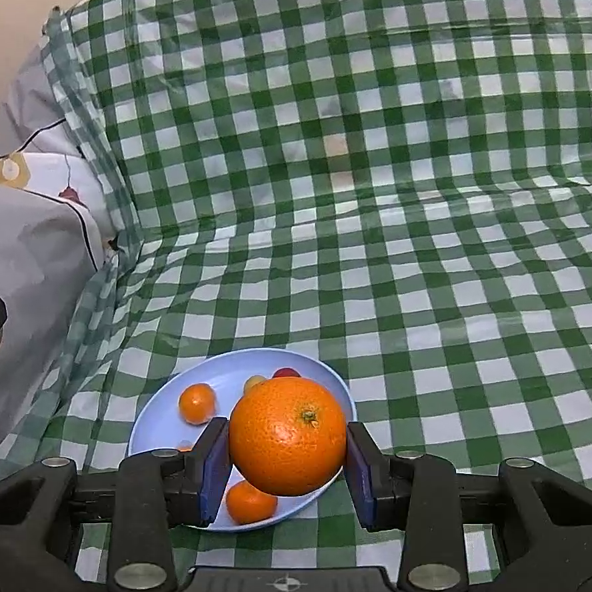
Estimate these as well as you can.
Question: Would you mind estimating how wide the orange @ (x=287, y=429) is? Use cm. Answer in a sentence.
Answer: Edge to edge, the orange @ (x=287, y=429) spans 3 centimeters.

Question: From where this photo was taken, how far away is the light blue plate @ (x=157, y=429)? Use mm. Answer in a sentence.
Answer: Along the camera's viewing axis, the light blue plate @ (x=157, y=429) is 437 millimeters out.

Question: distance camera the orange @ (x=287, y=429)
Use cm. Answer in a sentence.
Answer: The depth of the orange @ (x=287, y=429) is 12 centimeters.

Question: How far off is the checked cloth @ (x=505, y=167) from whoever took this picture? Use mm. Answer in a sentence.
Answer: In camera coordinates, the checked cloth @ (x=505, y=167) has a depth of 679 millimeters.

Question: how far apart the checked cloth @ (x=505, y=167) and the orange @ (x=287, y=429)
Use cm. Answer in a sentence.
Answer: The real-world distance between the checked cloth @ (x=505, y=167) and the orange @ (x=287, y=429) is approximately 69 centimeters.

